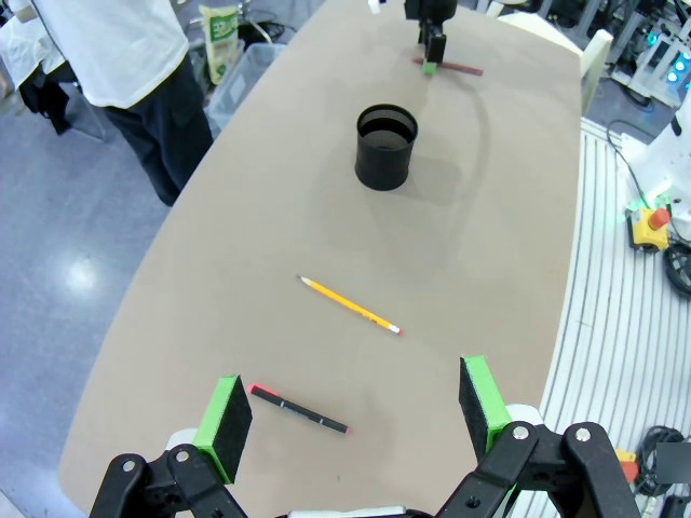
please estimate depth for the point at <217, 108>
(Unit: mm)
1619 mm.
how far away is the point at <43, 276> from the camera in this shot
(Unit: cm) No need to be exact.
152 cm.
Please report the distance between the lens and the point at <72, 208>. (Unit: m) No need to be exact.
1.64 m.
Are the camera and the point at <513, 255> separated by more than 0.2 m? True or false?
True.
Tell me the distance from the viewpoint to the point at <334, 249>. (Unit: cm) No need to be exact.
54 cm.
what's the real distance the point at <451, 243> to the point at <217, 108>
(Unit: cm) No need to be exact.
147 cm.
